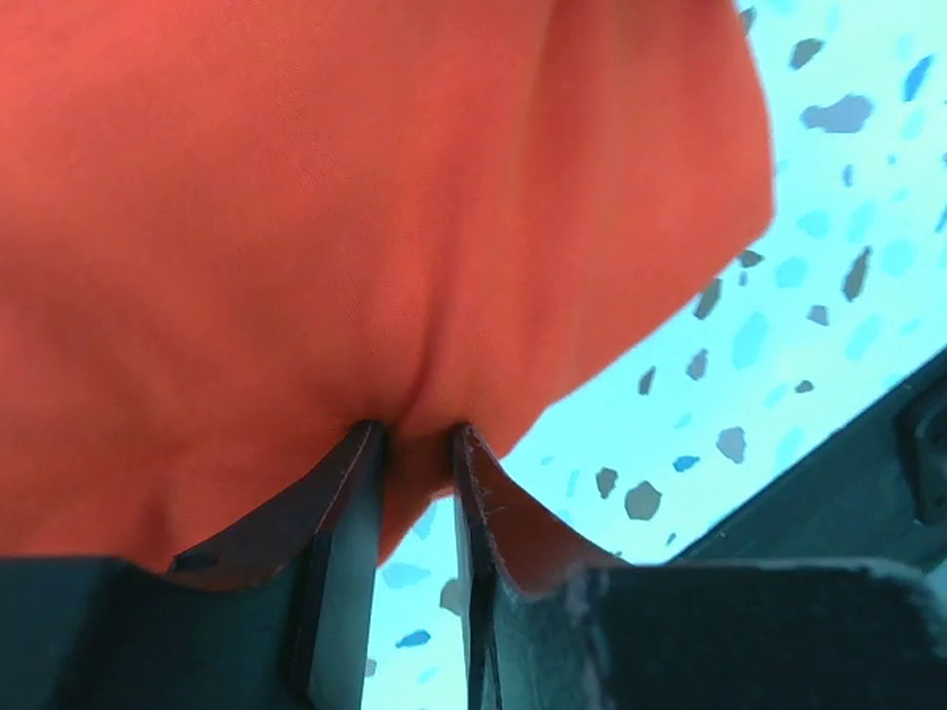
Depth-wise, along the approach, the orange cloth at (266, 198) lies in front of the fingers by 2cm.
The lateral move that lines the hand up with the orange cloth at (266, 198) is 3cm to the left.
